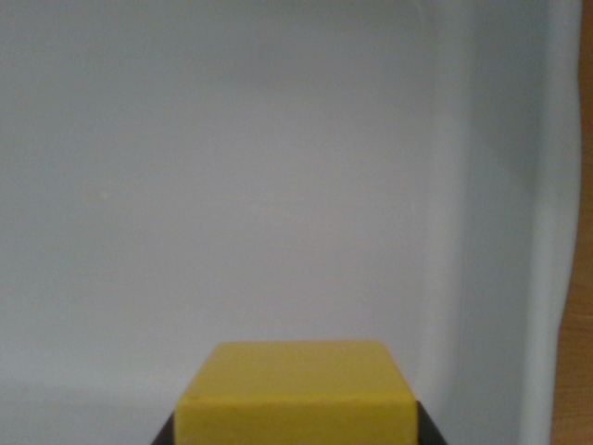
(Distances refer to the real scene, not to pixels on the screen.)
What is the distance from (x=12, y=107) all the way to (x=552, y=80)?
0.384 meters

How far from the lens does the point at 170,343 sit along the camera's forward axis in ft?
1.399

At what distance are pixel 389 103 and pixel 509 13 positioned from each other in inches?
3.98

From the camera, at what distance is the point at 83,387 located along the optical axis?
431mm

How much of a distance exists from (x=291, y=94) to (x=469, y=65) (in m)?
0.127

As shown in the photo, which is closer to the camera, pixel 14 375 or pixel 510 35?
pixel 510 35

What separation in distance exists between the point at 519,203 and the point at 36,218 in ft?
1.155

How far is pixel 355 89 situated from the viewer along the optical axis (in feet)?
1.337

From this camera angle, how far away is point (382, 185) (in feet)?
1.355

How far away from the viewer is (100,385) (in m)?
0.430

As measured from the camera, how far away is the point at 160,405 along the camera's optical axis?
0.430m

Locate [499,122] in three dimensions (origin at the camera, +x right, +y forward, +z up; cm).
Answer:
(14.2, 40.6, 7.5)

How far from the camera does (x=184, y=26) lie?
0.406 m

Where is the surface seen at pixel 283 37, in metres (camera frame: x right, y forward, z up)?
(-0.012, 0.405, 0.136)

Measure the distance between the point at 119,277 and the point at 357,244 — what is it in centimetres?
17.8

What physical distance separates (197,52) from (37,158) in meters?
0.140

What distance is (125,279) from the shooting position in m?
0.423

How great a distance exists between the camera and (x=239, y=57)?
1.336 ft

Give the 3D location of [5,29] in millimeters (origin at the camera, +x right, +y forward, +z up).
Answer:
(-212, 409, 143)
